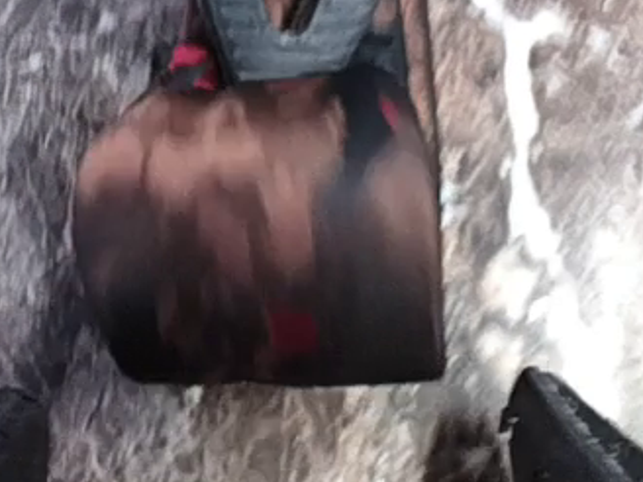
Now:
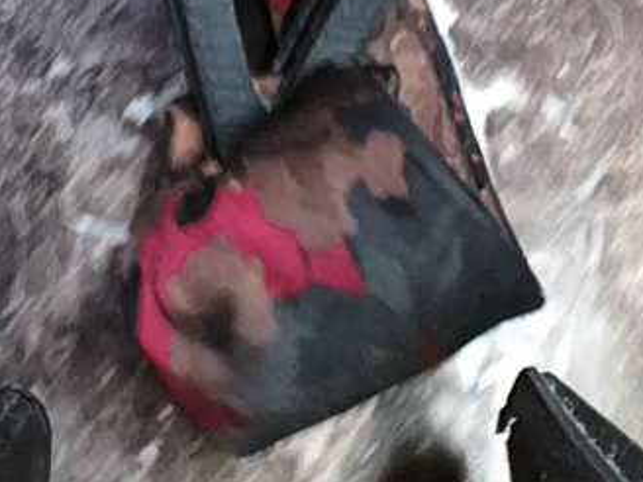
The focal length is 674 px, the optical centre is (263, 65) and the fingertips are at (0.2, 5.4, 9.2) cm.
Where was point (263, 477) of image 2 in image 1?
[306, 414]
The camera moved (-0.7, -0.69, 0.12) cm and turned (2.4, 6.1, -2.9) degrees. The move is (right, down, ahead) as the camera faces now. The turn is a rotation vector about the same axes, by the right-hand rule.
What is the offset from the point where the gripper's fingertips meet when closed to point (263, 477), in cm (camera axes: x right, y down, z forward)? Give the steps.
Same point in image 1: (306, 414)
Lens distortion: large, but it mostly cancels out here
Without the rotation = (306, 414) rotated by (-2.4, -6.1, 2.9) degrees = (215, 451)
Parallax in x = 215 - 263 = -48 px
Pixels from centre = 215 - 263 = -48 px
Depth = (focal length * move right - pixels from centre * move ahead) / parallax = (674 * (-0.7) - (-48) * 0.12) / (-48) = (-471.8 - (-5.76)) / (-48) = -466.04 / (-48) = 9.7 cm
Right of the camera ~ 0.0 cm
Down from the camera ~ 6.8 cm
Offset = (right, down, depth) - fingertips = (0.0, 6.8, 9.7) - (0.2, 5.4, 9.2) = (-0.2, 1.4, 0.5) cm
Between the fingers? maybe
